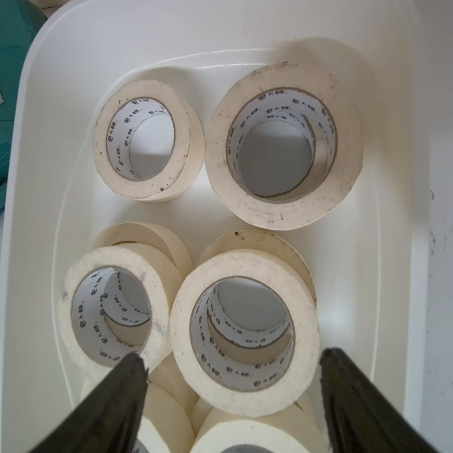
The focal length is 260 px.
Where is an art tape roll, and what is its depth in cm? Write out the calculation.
Position in the image: (295, 93)
Opposite edges: (236, 83), (332, 208)
Size in pixels = √((332 − 236)² + (208 − 83)²) = 158 px
Actual size ≈ 11.6 cm
Distance = focal length × actual size ÷ size in pixels = 260 × 11.6 ÷ 158 = 19.1 cm
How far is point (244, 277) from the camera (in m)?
0.193
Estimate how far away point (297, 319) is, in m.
0.182
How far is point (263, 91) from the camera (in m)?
0.198
